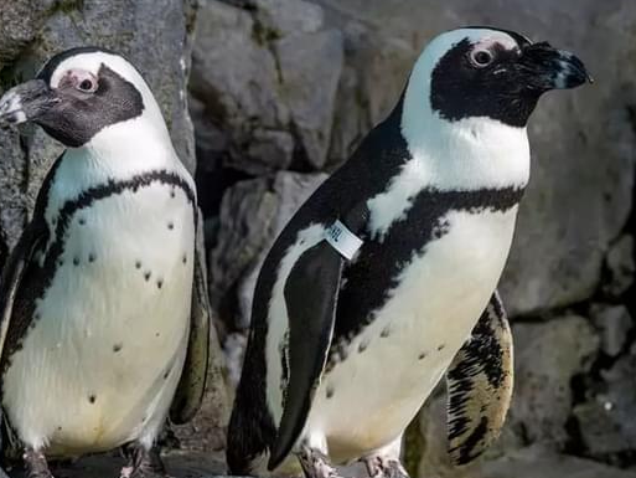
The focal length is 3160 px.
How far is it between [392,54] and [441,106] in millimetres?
3317

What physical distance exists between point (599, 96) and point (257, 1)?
1.15 metres

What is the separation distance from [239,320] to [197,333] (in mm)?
2091

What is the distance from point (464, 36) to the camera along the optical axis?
577 cm

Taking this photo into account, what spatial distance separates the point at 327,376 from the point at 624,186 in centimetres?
387

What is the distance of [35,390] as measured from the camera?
614 cm

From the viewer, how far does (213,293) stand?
890 centimetres

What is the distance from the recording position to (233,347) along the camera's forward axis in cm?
864

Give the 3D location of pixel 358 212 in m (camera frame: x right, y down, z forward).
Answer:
(0.07, -0.05, 5.71)

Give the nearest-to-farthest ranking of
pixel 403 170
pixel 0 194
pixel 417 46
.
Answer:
pixel 403 170 < pixel 0 194 < pixel 417 46

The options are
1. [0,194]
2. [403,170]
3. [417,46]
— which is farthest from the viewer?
[417,46]

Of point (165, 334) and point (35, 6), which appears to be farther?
point (35, 6)

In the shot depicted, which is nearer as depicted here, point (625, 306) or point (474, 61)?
point (474, 61)

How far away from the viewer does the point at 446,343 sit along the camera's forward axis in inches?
229

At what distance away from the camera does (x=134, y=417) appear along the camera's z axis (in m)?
6.32

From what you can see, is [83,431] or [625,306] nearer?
[83,431]

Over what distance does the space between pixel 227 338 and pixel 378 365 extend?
2.97 metres

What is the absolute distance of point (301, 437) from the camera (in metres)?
5.81

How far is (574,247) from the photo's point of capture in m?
9.48

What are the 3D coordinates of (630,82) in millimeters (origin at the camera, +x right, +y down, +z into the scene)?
(936, -468, 9478)

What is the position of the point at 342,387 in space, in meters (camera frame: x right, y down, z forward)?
(0.05, 0.27, 5.81)

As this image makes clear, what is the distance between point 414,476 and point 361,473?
1798 millimetres

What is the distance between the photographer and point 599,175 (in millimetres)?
9469
